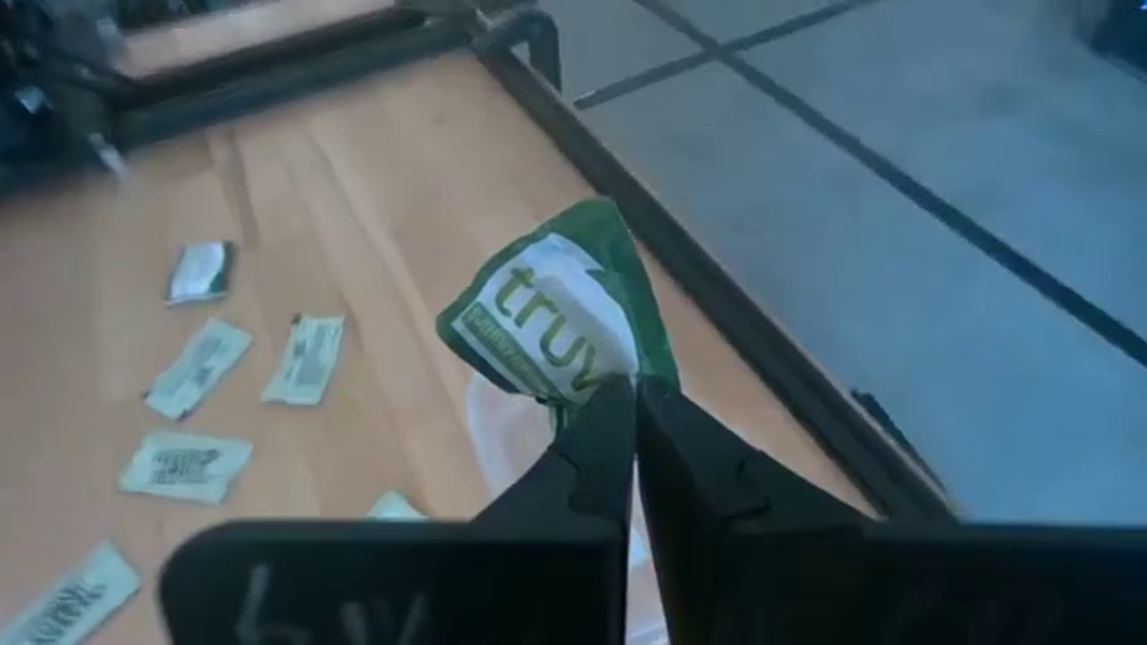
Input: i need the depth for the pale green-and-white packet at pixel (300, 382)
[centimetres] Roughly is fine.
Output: 33 cm.
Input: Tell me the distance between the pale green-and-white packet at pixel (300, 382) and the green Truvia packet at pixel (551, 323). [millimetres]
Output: 281 mm.
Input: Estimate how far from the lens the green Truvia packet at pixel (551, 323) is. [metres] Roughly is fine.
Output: 0.10 m.
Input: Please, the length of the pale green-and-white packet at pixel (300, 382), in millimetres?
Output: 58 mm.
